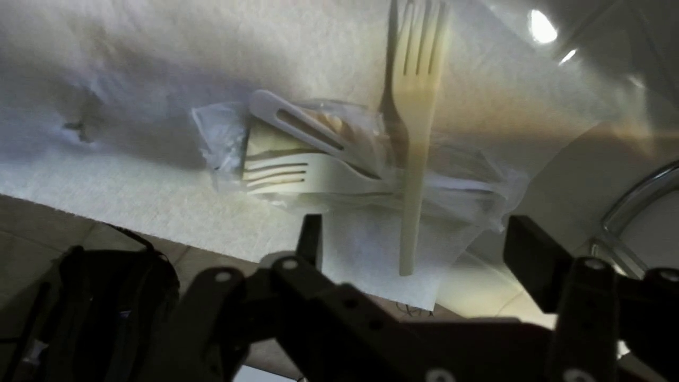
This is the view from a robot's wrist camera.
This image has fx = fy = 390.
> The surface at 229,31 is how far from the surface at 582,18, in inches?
about 6.2 inches
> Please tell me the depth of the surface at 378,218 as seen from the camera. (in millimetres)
about 205 millimetres
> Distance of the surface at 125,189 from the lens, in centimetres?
about 16.4 centimetres
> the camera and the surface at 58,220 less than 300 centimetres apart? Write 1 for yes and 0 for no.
1
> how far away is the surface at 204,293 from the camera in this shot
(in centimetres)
about 10.4 centimetres
